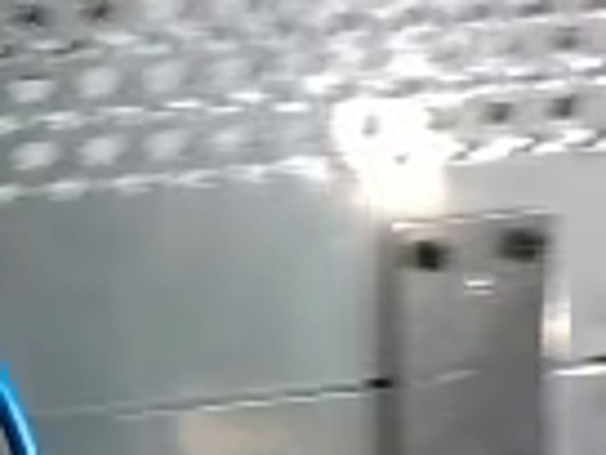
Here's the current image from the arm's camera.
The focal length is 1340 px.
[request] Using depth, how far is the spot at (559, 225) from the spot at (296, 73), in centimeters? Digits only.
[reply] 9.6
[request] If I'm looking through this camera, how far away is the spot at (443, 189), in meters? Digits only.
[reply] 0.426
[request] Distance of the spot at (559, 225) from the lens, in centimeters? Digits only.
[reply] 43.8
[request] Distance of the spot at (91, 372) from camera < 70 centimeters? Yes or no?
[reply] Yes.
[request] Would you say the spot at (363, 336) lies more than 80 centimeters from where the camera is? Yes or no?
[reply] No.
